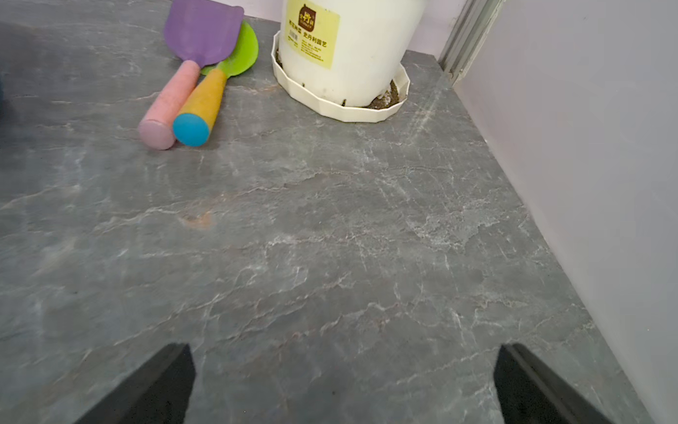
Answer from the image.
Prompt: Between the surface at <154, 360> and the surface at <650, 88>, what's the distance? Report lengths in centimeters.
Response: Approx. 38.0 cm

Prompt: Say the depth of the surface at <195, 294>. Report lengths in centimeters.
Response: Approx. 20.6 cm

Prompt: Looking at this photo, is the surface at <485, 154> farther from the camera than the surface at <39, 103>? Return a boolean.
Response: True

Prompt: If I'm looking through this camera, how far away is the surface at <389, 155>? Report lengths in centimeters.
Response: Approx. 33.2 cm

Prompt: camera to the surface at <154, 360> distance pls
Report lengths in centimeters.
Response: Approx. 8.9 cm

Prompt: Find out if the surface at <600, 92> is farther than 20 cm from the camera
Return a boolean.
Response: True

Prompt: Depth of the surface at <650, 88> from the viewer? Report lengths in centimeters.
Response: Approx. 26.7 cm

